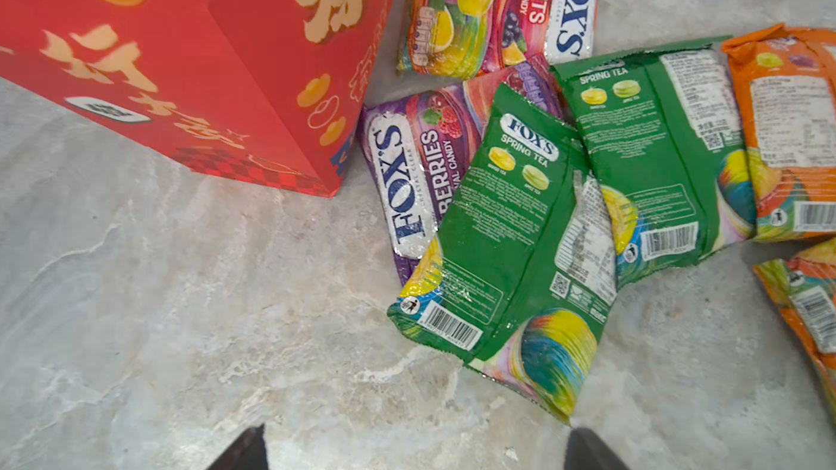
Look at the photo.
What's the camera depth reading for the green packet at <505, 298>?
I'd estimate 24.0 cm.
Where's the green packet at <505, 298> relative to the claw, left or right?
I'm going with right.
